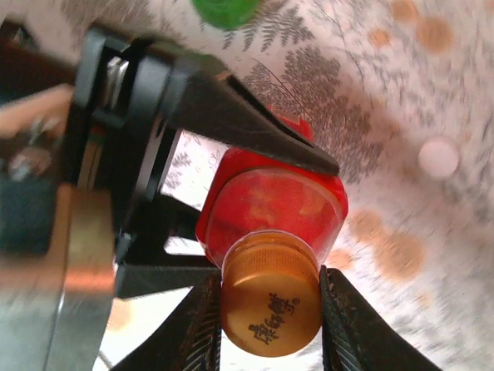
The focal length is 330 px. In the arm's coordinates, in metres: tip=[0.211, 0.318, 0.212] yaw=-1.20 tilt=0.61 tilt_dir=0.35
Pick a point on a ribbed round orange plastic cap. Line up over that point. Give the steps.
Ribbed round orange plastic cap: pixel (271, 318)
Where the gripper would land: (263, 246)
Error right in the image ~ -0.001 m
Error up in the image ~ -0.004 m
Image right, in the arm's axes = (cos(yaw), sin(yaw)) = (cos(-1.20), sin(-1.20)) = (0.362, -0.932)
Image up, in the arm's axes = (-sin(yaw), cos(yaw)) = (0.932, 0.362)
Move = error right * image right + error up * image up = -0.001 * (0.362, -0.932) + (-0.004) * (0.932, 0.362) = (-0.004, -0.001) m
Target = tip + move = (0.211, 0.318) + (-0.004, -0.001) = (0.207, 0.317) m
Length of the move = sqrt((-0.004)**2 + (-0.001)**2) = 0.004 m
Lined up already (within 0.02 m)? 0.004 < 0.02, so yes
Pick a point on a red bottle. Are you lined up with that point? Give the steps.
Red bottle: pixel (273, 217)
Where the gripper would land: (263, 246)
Error right in the image ~ 0.002 m
Error up in the image ~ 0.022 m
Image right, in the arm's axes = (cos(yaw), sin(yaw)) = (cos(-1.20), sin(-1.20)) = (0.362, -0.932)
Image up, in the arm's axes = (-sin(yaw), cos(yaw)) = (0.932, 0.362)
Move = error right * image right + error up * image up = 0.002 * (0.362, -0.932) + 0.022 * (0.932, 0.362) = (0.021, 0.006) m
Target = tip + move = (0.211, 0.318) + (0.021, 0.006) = (0.232, 0.324) m
Length of the move = sqrt(0.021**2 + 0.006**2) = 0.022 m
Lined up (within 0.02 m)? 0.022 >= 0.02, so no
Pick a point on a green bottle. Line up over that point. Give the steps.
Green bottle: pixel (224, 1)
Where the gripper would land: (263, 246)
Error right in the image ~ -0.032 m
Error up in the image ~ 0.212 m
Image right, in the arm's axes = (cos(yaw), sin(yaw)) = (cos(-1.20), sin(-1.20)) = (0.362, -0.932)
Image up, in the arm's axes = (-sin(yaw), cos(yaw)) = (0.932, 0.362)
Move = error right * image right + error up * image up = -0.032 * (0.362, -0.932) + 0.212 * (0.932, 0.362) = (0.186, 0.107) m
Target = tip + move = (0.211, 0.318) + (0.186, 0.107) = (0.397, 0.425) m
Length of the move = sqrt(0.186**2 + 0.107**2) = 0.215 m
Lined up already (within 0.02 m)? 0.215 >= 0.02, so no
